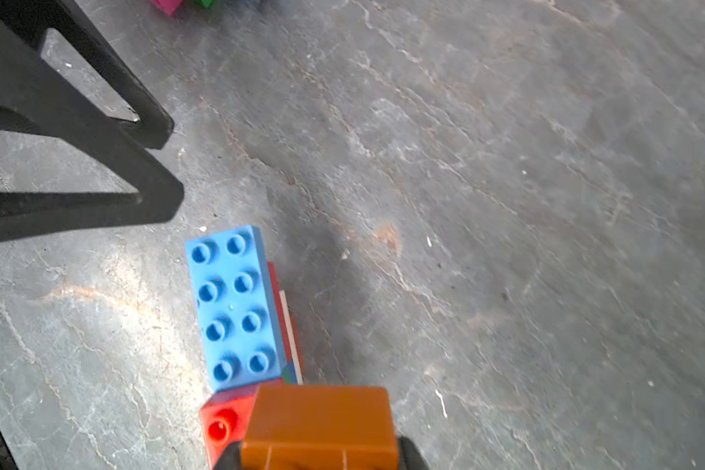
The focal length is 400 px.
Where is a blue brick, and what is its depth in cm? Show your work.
Location: (238, 312)
Edges: (198, 314), (274, 300)
Span in pixels = √((274 - 198)² + (314 - 300)²) = 77 px
True span ≈ 3.4 cm
Distance = focal length × true span / span in pixels = 400 × 3.4 / 77 = 17.7 cm
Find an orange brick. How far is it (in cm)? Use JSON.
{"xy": [318, 447], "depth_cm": 8.0}
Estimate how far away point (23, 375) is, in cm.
25.8
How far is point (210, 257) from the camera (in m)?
0.18
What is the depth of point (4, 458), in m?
0.26
